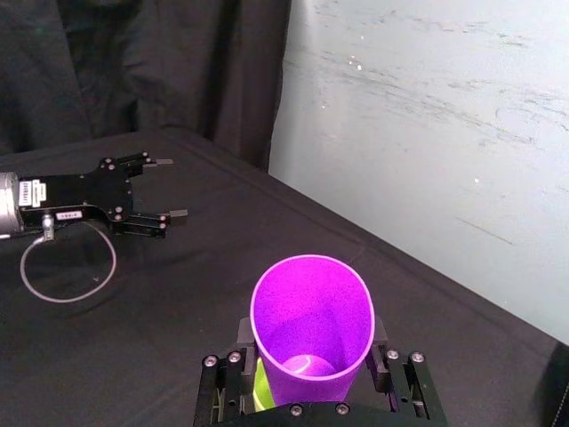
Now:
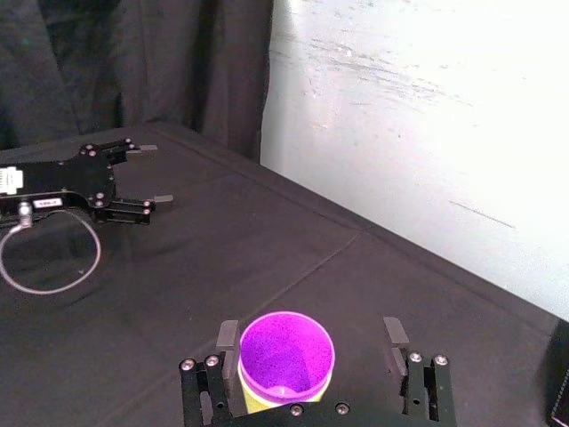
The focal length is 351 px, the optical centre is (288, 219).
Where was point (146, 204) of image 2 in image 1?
[162, 218]
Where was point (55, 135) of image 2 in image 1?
[69, 139]
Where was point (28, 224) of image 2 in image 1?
[51, 236]
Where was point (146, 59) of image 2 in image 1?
[160, 66]
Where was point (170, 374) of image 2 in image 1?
[182, 384]
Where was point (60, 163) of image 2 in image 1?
[81, 176]
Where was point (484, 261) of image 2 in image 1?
[486, 276]
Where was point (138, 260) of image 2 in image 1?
[151, 269]
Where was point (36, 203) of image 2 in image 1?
[57, 215]
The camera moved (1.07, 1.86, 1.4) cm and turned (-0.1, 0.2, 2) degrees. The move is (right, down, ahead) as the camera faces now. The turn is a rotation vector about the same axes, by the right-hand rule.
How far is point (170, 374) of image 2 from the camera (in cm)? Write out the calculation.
Same point in image 1: (182, 384)
Lens distortion: small
Corrected for the turn = (182, 384) rotated by (0.1, -0.2, -2) degrees = (187, 387)
Shift in x = 187 - 170 = 17 px
Pixels from centre = 187 - 288 = -101 px
Depth = (focal length * move right - pixels from centre * move ahead) / shift = (351 * 1.07 - (-101) * 1.4) / 17 = (375.57 - (-141.4)) / 17 = 516.97 / 17 = 30.4 cm
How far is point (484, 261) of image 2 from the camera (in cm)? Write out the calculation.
Same point in image 1: (486, 276)
Lens distortion: small
Corrected for the turn = (486, 276) rotated by (0.1, -0.2, -2) degrees = (486, 268)
Shift in y = 268 - 261 = 7 px, too small to triangulate
Depth ≈ 70.0 cm
